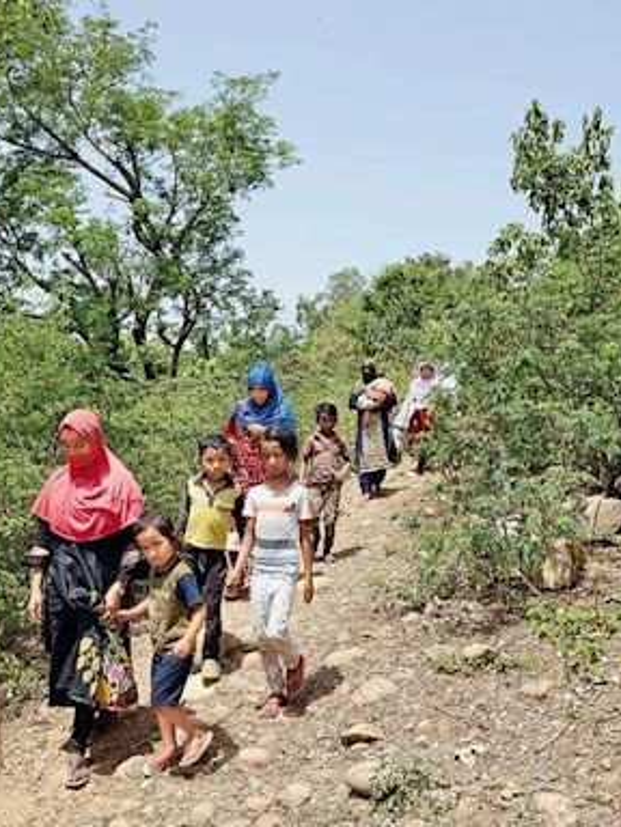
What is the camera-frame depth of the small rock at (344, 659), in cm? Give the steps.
Edges: (324, 664), (364, 649)
True span across the view: about 24.8 cm
Span in pixels = sqrt((364 - 324)^2 + (664 - 649)^2) = 43 px
Focal length: about 880 px
Distance = focal length * true span / span in pixels = 880 * 24.8 / 43 = 507.5 cm
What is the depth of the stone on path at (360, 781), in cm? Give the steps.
Edges: (343, 775), (380, 775)
True span across the view: about 16.2 cm
Span in pixels = 380 - 343 = 37 px
Distance = focal length * true span / span in pixels = 880 * 16.2 / 37 = 385.3 cm
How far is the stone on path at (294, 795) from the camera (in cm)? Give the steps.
Edges: (280, 793), (312, 793)
True span across the view: about 14.8 cm
Span in pixels = 312 - 280 = 32 px
Distance = focal length * true span / span in pixels = 880 * 14.8 / 32 = 407.0 cm
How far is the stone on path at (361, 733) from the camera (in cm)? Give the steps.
Edges: (339, 738), (382, 732)
True span across the view: about 20.8 cm
Span in pixels = sqrt((382 - 339)^2 + (738 - 732)^2) = 43 px
Distance = focal length * true span / span in pixels = 880 * 20.8 / 43 = 425.7 cm
